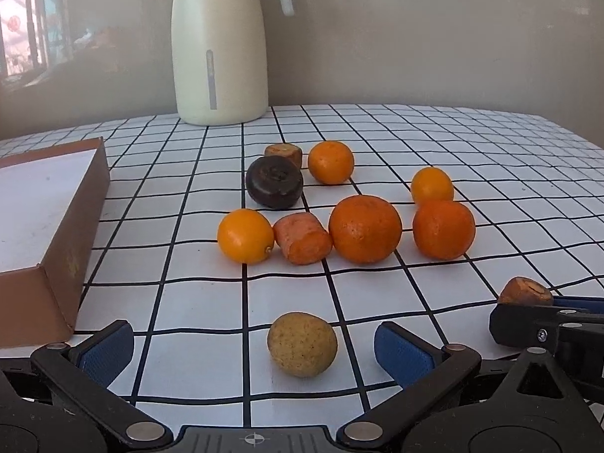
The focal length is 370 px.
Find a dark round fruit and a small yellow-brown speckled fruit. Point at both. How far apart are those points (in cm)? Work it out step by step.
Dark round fruit: pixel (275, 184), depth ~ 26.7 cm
Small yellow-brown speckled fruit: pixel (303, 343), depth ~ 13.7 cm
Offset in the image plane ~ 7.8 cm
Depth offset = 26.7 - 13.7 = 13.0 cm
Straight-line distance = sqrt(offset in the image plane**2 + depth offset**2) = sqrt(7.8**2 + 13.0**2) = 15.2 cm
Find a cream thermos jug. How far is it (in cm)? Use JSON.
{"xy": [217, 18], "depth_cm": 41.6}
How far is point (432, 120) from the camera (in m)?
0.50
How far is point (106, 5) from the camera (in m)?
0.51
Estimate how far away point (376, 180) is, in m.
0.32
